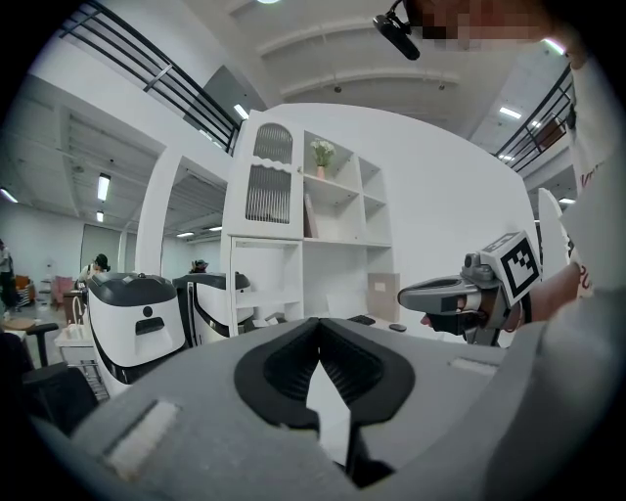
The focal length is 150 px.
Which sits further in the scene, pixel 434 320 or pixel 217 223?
pixel 217 223

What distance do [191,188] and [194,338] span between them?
2.784 meters

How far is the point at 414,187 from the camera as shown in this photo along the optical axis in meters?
0.897

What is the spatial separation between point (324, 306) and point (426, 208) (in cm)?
102.7

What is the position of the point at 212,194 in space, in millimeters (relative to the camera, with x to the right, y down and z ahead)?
(-2199, -1155, 2637)

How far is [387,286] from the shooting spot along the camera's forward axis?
92.2cm

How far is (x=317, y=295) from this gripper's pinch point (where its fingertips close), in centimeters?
104.8

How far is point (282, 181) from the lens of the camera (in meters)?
0.611

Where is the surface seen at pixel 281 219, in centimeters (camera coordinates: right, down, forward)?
(-14.8, -12.1, 59.4)

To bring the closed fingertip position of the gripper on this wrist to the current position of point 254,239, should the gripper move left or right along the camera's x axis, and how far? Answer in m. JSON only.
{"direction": "left", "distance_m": 0.245}

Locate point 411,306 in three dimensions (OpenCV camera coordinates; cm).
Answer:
(13.3, 8.2, 17.9)

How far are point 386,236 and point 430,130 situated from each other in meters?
0.952

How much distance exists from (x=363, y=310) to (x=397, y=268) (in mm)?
404

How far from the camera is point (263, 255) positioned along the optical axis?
139.9cm

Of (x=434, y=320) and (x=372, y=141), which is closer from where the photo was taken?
(x=434, y=320)

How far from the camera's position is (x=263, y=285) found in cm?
140.7

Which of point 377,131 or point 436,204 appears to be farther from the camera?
point 377,131

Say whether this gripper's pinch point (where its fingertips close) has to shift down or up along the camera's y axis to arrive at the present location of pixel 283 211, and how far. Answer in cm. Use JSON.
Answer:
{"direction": "up", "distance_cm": 20.9}

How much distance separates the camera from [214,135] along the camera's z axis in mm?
1767

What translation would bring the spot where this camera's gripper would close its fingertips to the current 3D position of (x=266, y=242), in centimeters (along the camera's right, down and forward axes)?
(-20.7, -8.0, 45.6)

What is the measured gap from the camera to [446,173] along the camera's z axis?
73.7 centimetres

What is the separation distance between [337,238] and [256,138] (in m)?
0.780

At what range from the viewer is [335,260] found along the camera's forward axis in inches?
47.72

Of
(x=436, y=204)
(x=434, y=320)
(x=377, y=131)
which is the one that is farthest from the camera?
(x=377, y=131)

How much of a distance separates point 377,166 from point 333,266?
2.908ft

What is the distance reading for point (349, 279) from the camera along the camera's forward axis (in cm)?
123.2

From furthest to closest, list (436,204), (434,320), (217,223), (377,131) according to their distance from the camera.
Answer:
(217,223)
(377,131)
(436,204)
(434,320)
